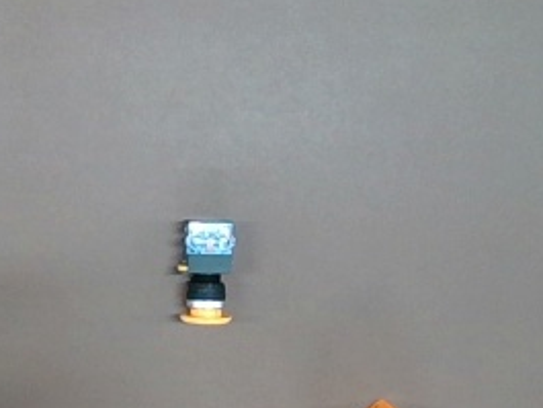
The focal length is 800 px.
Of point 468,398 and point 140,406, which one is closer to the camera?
point 140,406

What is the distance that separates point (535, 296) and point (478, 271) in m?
0.051

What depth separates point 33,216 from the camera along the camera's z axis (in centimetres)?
58.3

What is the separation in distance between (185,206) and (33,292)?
133mm

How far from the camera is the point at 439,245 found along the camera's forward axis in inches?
25.45

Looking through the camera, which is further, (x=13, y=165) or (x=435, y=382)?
(x=435, y=382)

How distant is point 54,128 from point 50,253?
93mm

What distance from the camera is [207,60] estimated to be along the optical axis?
0.604 meters

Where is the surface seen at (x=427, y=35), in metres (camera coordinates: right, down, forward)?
(0.110, -0.121, 0.636)

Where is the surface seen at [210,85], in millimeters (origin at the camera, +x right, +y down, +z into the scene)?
(-47, -87, 605)

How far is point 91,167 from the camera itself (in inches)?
23.24

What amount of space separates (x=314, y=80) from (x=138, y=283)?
0.200 meters

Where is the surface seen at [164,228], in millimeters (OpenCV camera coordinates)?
(-81, 19, 604)

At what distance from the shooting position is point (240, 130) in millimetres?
611

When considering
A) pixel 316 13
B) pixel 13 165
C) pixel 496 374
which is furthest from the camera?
pixel 496 374

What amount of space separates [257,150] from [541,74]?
0.220 meters

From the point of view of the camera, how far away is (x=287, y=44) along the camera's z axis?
616mm

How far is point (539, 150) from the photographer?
2.158 feet

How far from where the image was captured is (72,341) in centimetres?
59.3

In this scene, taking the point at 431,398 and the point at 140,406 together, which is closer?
the point at 140,406

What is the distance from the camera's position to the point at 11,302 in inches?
22.91

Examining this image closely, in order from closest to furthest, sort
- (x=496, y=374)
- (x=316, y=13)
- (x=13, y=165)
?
(x=13, y=165)
(x=316, y=13)
(x=496, y=374)

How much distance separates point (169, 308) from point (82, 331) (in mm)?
69
